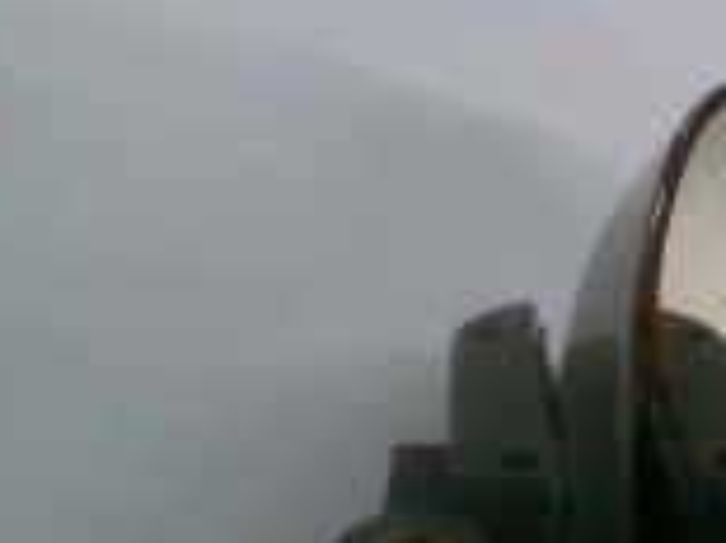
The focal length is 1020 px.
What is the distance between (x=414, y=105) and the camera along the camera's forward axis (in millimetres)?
222

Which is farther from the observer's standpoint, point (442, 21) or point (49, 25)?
point (442, 21)

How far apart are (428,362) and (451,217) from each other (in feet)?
0.125

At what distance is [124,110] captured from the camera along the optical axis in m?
0.181

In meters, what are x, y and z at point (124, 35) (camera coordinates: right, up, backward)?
(-0.041, 0.042, -0.189)

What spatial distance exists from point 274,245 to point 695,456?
0.117m

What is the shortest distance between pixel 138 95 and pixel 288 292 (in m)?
0.043

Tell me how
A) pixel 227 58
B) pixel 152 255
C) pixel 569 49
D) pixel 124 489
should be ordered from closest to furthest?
pixel 124 489 < pixel 152 255 < pixel 227 58 < pixel 569 49

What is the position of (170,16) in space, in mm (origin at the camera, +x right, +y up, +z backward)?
(-35, 47, -197)

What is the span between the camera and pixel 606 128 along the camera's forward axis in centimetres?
26.2

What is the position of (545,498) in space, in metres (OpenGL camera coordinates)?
(0.014, -0.017, -0.074)

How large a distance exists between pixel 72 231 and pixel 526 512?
0.356ft

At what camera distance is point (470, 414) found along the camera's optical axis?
0.084m

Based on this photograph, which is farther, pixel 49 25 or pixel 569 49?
pixel 569 49

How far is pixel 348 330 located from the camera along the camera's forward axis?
18.1cm

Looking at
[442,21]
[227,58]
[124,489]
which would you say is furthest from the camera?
[442,21]

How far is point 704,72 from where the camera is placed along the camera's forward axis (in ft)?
1.027

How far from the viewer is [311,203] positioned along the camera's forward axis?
0.630ft

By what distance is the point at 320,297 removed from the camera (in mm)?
181

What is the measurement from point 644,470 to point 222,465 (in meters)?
0.086

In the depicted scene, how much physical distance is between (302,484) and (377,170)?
7.2 cm

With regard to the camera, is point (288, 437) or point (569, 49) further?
point (569, 49)

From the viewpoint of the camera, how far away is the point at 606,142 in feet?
0.849
